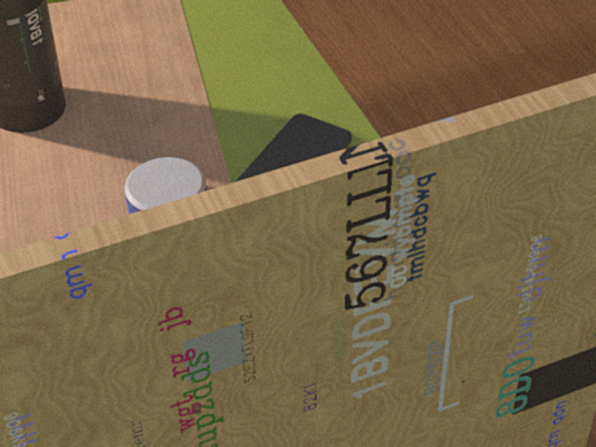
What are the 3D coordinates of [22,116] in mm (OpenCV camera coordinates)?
(-308, -119, 1417)

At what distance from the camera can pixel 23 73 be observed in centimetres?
137.6

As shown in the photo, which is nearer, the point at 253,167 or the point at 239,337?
the point at 239,337

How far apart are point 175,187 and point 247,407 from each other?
1.433 feet

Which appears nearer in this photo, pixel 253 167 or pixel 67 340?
pixel 67 340

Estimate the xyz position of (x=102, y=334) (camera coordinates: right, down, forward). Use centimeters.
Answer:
(-12.5, 7.1, 80.9)

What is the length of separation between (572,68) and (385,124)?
0.417 meters

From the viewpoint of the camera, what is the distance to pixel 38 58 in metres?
1.375

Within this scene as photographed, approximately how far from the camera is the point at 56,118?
1.445 meters

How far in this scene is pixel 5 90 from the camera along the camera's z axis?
139.1 centimetres

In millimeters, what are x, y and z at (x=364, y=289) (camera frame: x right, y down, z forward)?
(47, 46, 889)

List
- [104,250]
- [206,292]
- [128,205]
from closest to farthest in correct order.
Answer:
[104,250] < [206,292] < [128,205]

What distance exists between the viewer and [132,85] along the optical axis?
1.492 meters

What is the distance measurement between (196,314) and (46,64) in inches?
25.17

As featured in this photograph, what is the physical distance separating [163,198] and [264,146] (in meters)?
0.161

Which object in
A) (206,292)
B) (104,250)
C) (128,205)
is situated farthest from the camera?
(128,205)

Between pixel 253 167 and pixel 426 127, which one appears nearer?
pixel 426 127

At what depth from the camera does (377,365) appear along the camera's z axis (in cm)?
95.9

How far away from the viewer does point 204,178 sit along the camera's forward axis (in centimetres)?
133.2

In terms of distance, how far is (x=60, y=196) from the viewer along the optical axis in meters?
1.361

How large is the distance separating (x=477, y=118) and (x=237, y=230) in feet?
0.582

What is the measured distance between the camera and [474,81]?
2514 millimetres

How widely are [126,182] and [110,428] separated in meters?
0.491
